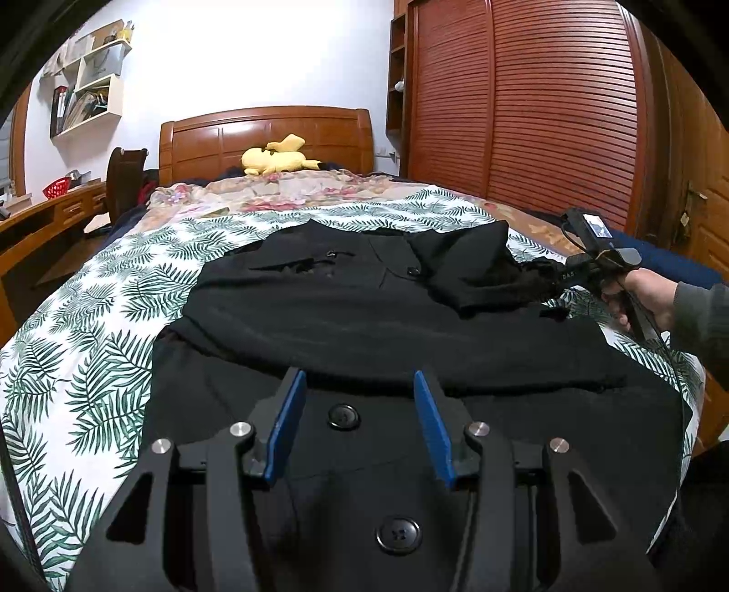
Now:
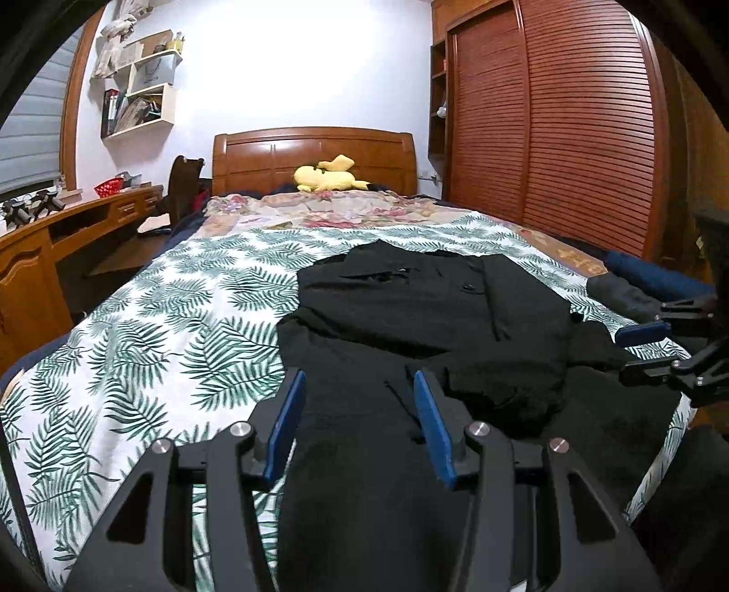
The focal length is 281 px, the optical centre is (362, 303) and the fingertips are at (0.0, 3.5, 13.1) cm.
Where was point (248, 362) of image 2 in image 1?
[122, 391]
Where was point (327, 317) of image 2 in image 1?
[206, 330]
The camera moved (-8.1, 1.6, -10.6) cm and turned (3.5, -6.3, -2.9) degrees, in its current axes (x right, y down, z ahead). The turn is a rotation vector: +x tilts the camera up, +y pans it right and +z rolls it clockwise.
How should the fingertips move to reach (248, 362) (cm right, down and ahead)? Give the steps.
Match in image 1: (122, 391)
Lens distortion: too large to triangulate
Depth ~ 31.3 cm
Right of the camera ~ -13.8 cm
Down from the camera ~ 7.2 cm
Offset = (right, down, depth) - fingertips = (-13.8, 7.2, 31.3) - (0.0, 3.5, 13.1) = (-13.8, 3.7, 18.2) cm
Between the fingers? no
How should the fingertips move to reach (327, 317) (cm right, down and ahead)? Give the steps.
Match in image 1: (206, 330)
Lens distortion: too large to triangulate
Depth ~ 36.1 cm
Right of the camera = (x - centre x) * depth / focal length = (327 - 362) * 36.1 / 281 = -4.5 cm
Down from the camera = (y - centre y) * depth / focal length = (317 - 303) * 36.1 / 281 = 1.8 cm
Offset = (right, down, depth) - fingertips = (-4.5, 1.8, 36.1) - (0.0, 3.5, 13.1) = (-4.5, -1.7, 23.0) cm
Between the fingers? no
